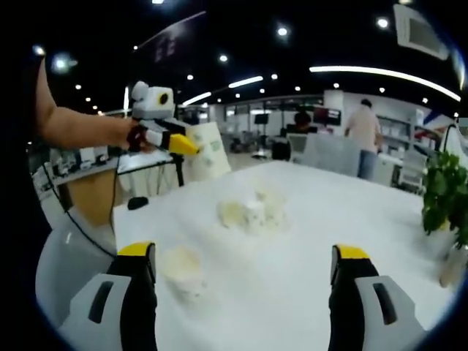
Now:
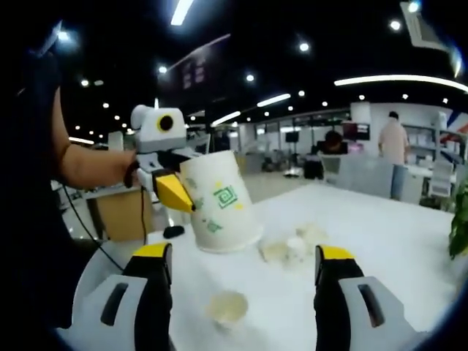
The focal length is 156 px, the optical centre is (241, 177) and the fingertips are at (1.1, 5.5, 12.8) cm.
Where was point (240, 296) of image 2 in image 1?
[193, 254]
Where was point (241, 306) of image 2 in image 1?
[195, 263]
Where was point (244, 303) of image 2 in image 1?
[198, 261]
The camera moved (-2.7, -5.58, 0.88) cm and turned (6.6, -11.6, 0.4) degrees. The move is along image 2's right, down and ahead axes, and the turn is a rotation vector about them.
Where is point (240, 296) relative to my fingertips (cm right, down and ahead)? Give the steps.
Match in image 1: (193, 254)
Lens distortion: too large to triangulate
Depth: about 20.4 cm
Right of the camera: about -0.2 cm
Down from the camera: about 19.9 cm
From the fingertips = (right, down, depth) - fingertips = (-0.2, 19.9, 20.4) - (1.1, 5.5, 12.8) = (-1.3, 14.4, 7.6) cm
Would closing now pinch that exact spot? no
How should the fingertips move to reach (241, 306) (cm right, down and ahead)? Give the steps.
Match in image 1: (195, 263)
Lens distortion: too large to triangulate
Depth: about 18.5 cm
Right of the camera: about 0.1 cm
Down from the camera: about 20.5 cm
From the fingertips = (right, down, depth) - fingertips = (0.1, 20.5, 18.5) - (1.1, 5.5, 12.8) = (-1.0, 15.0, 5.7) cm
Would closing now pinch that exact spot? no
